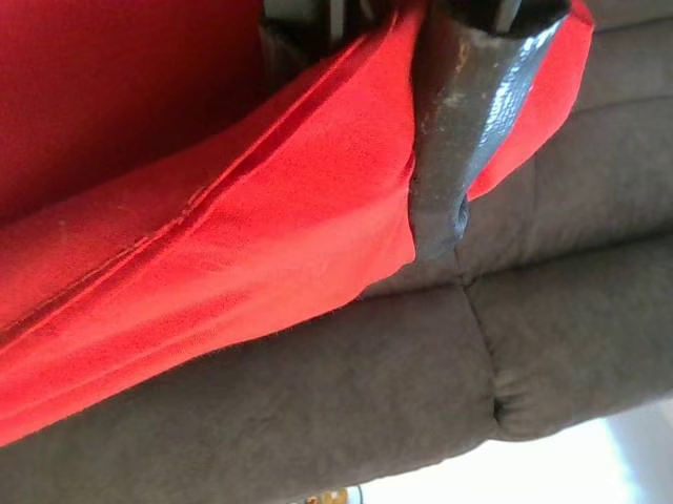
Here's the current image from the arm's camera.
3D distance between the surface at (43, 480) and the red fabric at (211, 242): 19 in
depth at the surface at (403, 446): 19 in
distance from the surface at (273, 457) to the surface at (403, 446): 6 in
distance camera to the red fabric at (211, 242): 2 in
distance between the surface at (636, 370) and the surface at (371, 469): 14 in
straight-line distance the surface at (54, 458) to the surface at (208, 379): 6 in
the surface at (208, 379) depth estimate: 18 in
